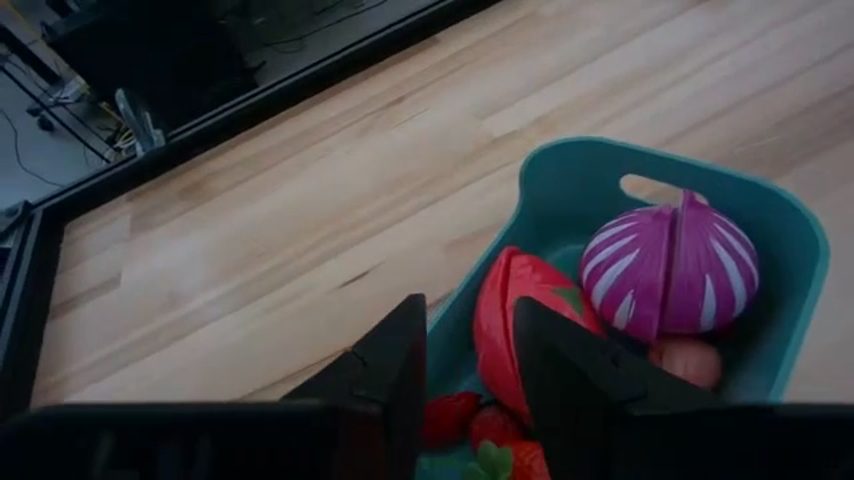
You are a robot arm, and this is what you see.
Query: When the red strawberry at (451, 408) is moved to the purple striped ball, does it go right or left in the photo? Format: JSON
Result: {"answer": "right"}
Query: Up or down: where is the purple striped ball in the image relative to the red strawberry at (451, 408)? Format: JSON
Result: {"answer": "up"}
